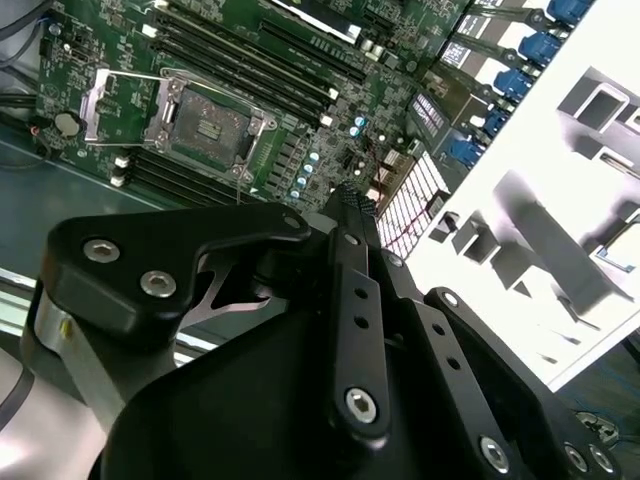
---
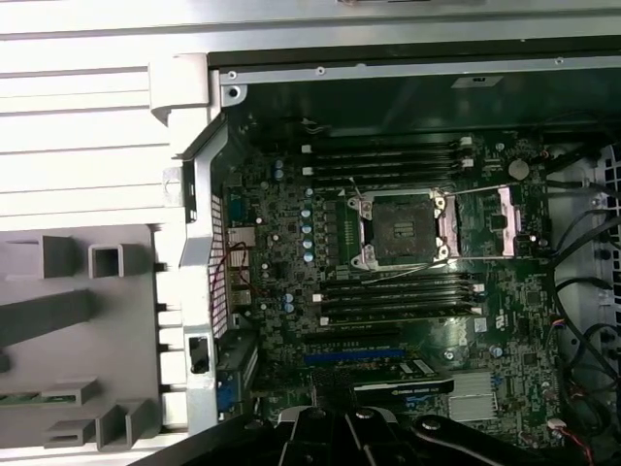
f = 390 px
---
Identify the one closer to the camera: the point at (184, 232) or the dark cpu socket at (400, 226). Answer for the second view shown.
The point at (184, 232)
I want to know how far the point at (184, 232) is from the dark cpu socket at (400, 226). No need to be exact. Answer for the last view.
Approx. 21 cm
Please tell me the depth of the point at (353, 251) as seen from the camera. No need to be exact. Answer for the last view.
Approx. 36 cm
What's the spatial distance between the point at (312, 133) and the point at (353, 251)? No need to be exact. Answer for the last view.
Approx. 12 cm
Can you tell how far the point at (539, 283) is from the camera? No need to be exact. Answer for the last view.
Approx. 37 cm
